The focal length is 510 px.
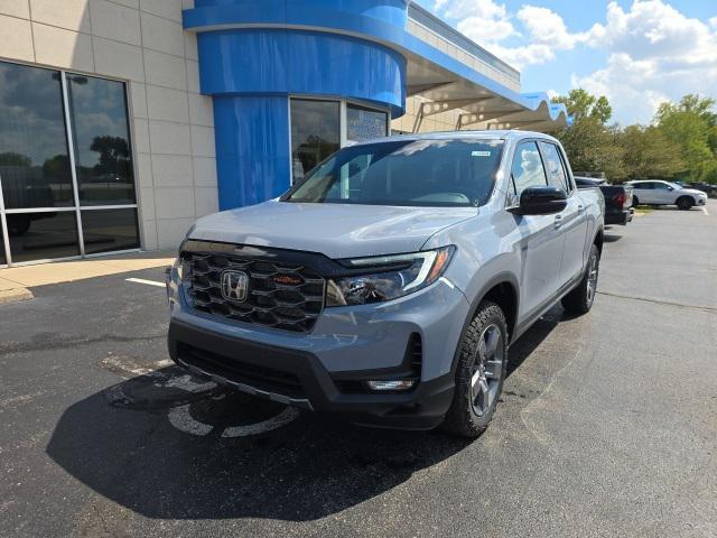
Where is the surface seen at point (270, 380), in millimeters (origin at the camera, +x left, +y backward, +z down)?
(454, -2615, 576)

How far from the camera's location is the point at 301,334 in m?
2.50

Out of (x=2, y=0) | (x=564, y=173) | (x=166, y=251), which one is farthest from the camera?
(x=166, y=251)

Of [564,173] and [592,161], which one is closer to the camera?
[564,173]

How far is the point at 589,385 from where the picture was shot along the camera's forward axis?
3.90m

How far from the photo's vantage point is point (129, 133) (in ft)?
32.0

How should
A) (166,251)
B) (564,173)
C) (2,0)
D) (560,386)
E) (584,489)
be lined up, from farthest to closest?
(166,251) → (2,0) → (564,173) → (560,386) → (584,489)

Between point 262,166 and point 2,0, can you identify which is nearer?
point 2,0

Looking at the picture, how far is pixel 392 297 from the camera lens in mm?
2416

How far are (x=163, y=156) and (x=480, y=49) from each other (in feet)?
58.9

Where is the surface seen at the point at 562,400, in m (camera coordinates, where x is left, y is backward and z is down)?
(-1.46, -3.61, 0.94)

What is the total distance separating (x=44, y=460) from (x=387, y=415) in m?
1.99

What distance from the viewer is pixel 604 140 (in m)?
40.2

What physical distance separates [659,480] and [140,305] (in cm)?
547

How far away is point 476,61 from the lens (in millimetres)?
23203

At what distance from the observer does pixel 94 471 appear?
9.00 feet

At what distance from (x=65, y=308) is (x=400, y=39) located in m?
9.35

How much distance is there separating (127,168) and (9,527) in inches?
341

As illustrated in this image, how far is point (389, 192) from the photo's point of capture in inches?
141

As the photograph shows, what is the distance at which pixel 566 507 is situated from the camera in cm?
246

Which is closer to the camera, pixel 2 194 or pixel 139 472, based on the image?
pixel 139 472

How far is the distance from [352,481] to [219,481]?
27.4 inches

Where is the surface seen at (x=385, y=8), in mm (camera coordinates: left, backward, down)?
(-620, -11430, -5880)
